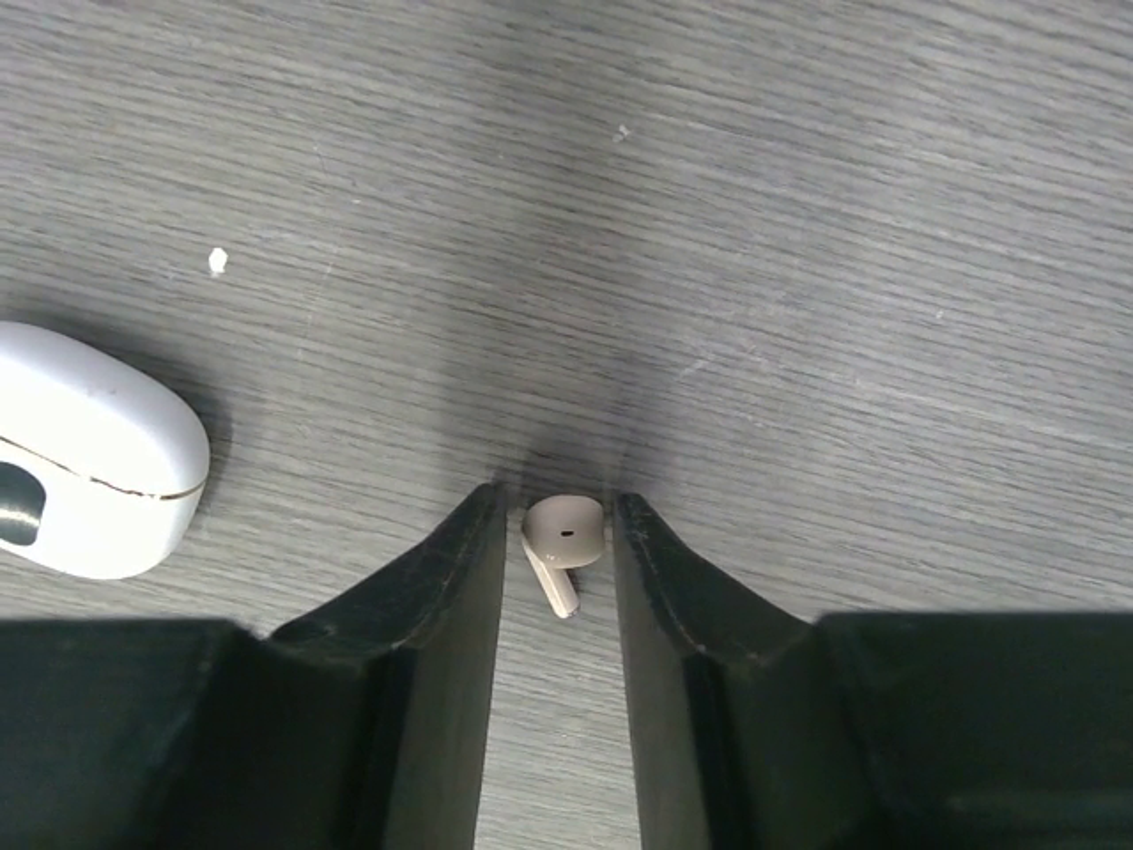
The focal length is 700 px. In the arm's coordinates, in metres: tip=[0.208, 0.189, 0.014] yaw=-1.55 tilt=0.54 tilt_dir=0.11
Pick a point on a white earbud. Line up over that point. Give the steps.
White earbud: pixel (563, 526)
Going straight down, the gripper lands at: (556, 507)
Gap right in the image ≈ 0.002 m
Gap up in the image ≈ -0.003 m
Image right, in the arm's axes = (cos(yaw), sin(yaw)) = (cos(-1.55), sin(-1.55)) = (0.021, -1.000)
Image up, in the arm's axes = (-sin(yaw), cos(yaw)) = (1.000, 0.021)
Move = gap right × image right + gap up × image up = 0.002 × (0.021, -1.000) + (-0.003) × (1.000, 0.021) = (-0.003, -0.002) m
New position = tip + move = (0.208, 0.189) + (-0.003, -0.002) = (0.205, 0.187) m
Distance to move = √((-0.003)² + (-0.002)²) = 0.004 m
Lined up before moving (within 0.02 m)? 0.004 < 0.02, so yes
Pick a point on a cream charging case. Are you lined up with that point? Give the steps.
Cream charging case: pixel (103, 452)
Going straight down, the gripper lands at: (556, 507)
Gap right in the image ≈ -0.082 m
Gap up in the image ≈ 0.019 m
Image right, in the arm's axes = (cos(yaw), sin(yaw)) = (cos(-1.55), sin(-1.55)) = (0.021, -1.000)
Image up, in the arm's axes = (-sin(yaw), cos(yaw)) = (1.000, 0.021)
Move = gap right × image right + gap up × image up = -0.082 × (0.021, -1.000) + 0.019 × (1.000, 0.021) = (0.017, 0.082) m
New position = tip + move = (0.208, 0.189) + (0.017, 0.082) = (0.225, 0.271) m
Distance to move = √(0.017² + 0.082²) = 0.084 m
Lined up (within 0.02 m)? 0.084 ≥ 0.02, so no
